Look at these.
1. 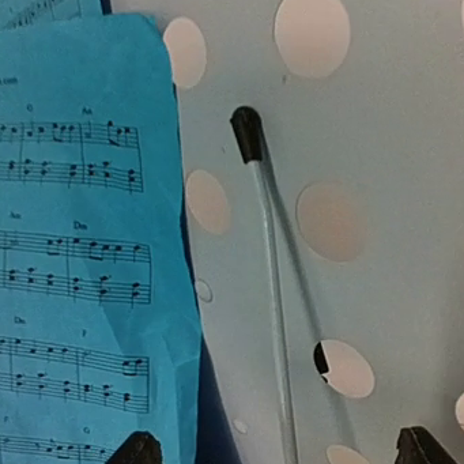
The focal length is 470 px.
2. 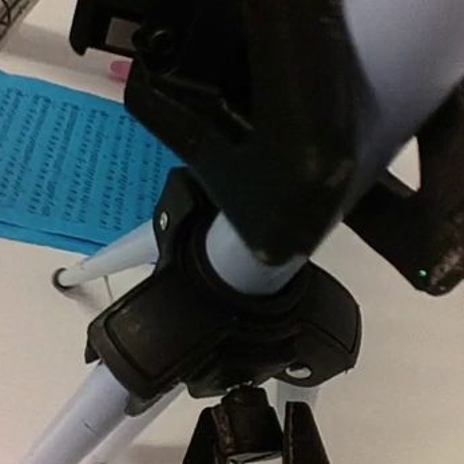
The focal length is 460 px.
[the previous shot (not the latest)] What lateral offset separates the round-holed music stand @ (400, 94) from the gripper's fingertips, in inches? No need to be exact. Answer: Right by 1 inch.
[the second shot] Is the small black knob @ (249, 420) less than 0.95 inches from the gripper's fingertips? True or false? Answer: True.
